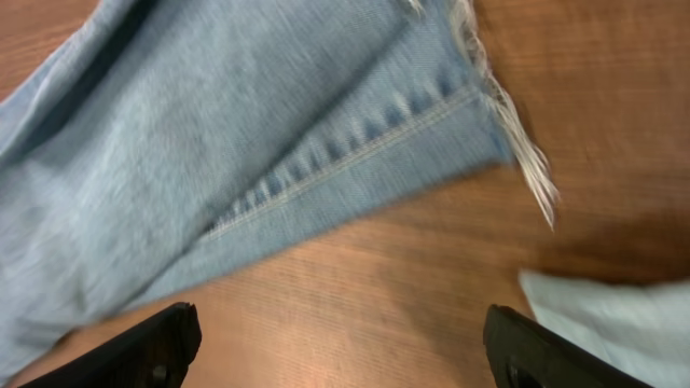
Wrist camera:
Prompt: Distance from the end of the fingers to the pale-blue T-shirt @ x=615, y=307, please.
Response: 8.0 cm.

